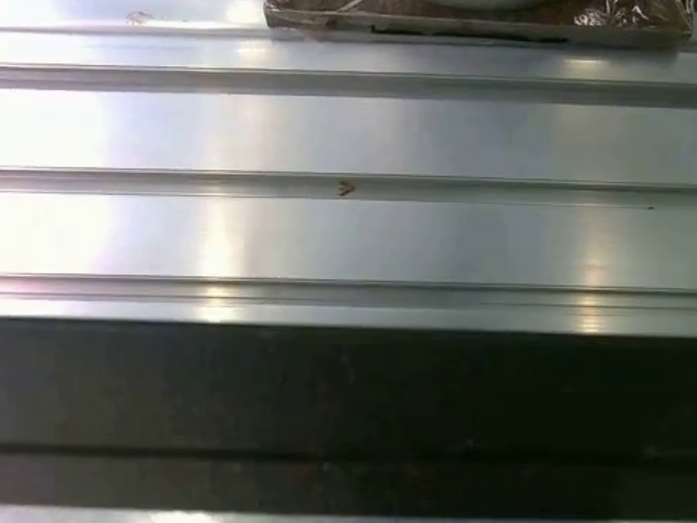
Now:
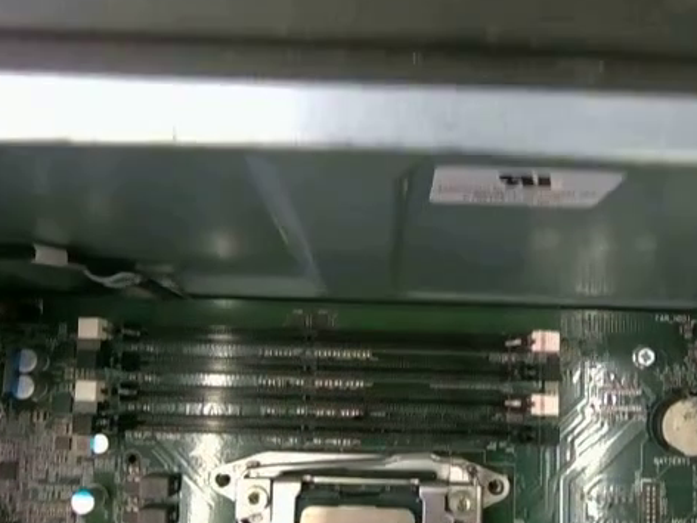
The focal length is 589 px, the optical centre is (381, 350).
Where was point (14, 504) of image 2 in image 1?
out of view
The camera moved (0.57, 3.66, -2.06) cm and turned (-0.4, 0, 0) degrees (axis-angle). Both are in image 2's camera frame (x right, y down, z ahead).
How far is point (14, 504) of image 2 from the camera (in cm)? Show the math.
Same point in image 1: out of view, so can't triangulate
Estimated depth ≈ 19.9 cm
